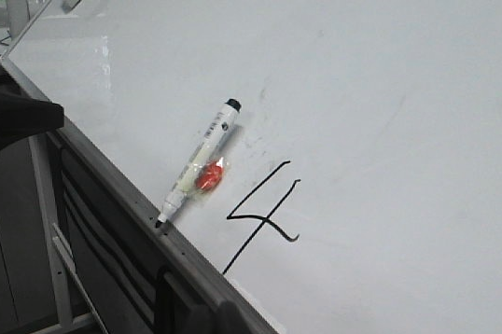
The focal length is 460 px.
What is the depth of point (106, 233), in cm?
58.3
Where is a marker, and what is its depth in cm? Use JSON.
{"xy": [221, 126], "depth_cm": 38.8}
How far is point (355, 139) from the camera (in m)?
0.337
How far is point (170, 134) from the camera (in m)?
0.470
